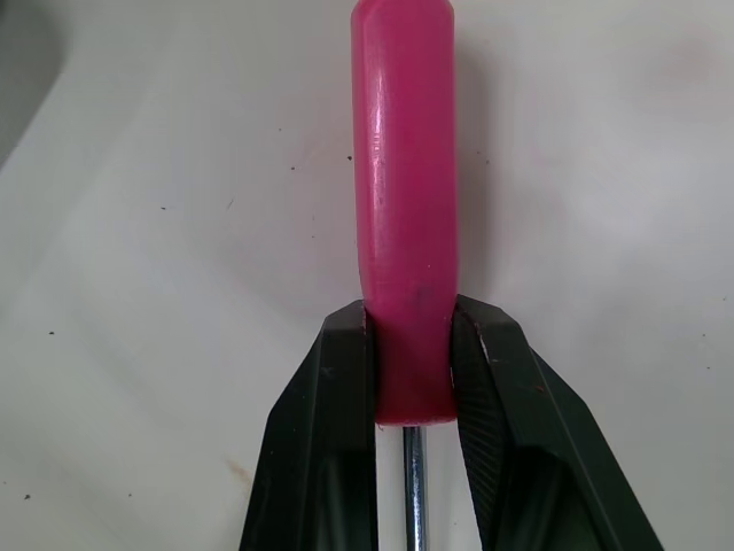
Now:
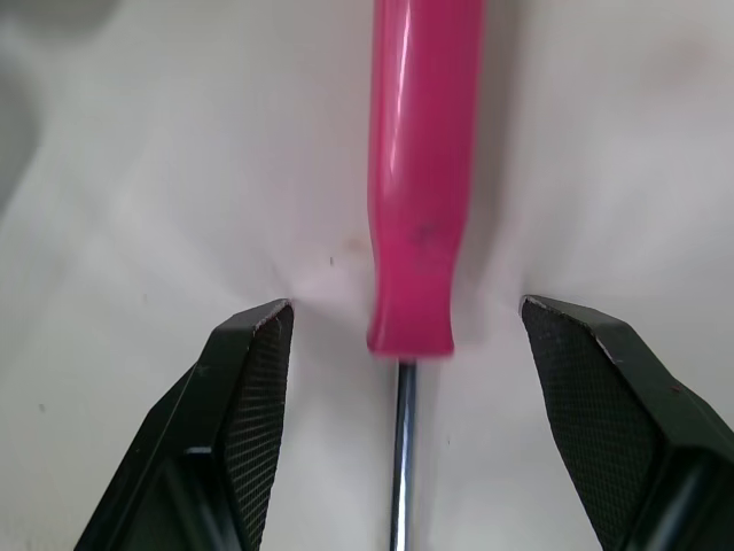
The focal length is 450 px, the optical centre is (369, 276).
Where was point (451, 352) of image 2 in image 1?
moved
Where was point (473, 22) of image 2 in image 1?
moved
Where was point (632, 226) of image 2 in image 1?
[636, 100]
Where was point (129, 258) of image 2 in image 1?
[143, 164]
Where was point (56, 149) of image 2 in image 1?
[76, 62]
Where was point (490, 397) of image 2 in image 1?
[514, 283]
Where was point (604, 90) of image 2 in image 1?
out of view
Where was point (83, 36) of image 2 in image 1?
out of view
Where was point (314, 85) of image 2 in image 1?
out of view
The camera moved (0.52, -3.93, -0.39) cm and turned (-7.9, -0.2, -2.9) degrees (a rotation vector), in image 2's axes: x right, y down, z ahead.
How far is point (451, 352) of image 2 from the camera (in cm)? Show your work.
Same point in image 1: it moved, so can't triangulate
Depth ≈ 9.7 cm
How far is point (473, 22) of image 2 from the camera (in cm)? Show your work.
Same point in image 1: it moved, so can't triangulate
Depth ≈ 8.0 cm
